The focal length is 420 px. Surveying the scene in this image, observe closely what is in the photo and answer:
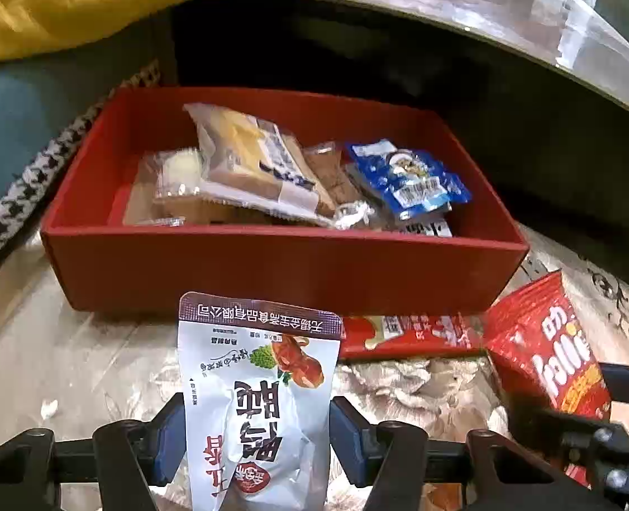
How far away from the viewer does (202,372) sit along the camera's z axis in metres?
0.137

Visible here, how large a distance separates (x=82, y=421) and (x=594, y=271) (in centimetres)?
45.9

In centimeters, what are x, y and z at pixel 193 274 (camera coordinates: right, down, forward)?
(-6.4, 0.9, 21.3)

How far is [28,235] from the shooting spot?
0.249m

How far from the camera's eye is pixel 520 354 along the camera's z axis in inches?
5.84

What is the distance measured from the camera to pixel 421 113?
0.352 metres

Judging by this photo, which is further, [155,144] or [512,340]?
[155,144]

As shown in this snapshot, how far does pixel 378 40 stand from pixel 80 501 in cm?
38.8

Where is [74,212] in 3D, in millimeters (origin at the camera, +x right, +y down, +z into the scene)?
(-138, -29, 215)

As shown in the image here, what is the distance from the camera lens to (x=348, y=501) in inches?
7.45

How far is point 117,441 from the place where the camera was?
0.082 m

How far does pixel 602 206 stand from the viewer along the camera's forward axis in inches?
13.83

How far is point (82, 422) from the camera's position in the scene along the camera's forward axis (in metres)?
0.196

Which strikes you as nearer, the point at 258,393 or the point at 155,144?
the point at 258,393

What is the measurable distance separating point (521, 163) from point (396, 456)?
35.7cm

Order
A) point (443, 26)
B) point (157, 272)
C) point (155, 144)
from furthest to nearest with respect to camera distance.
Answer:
point (155, 144) > point (443, 26) > point (157, 272)

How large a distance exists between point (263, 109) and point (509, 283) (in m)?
0.249
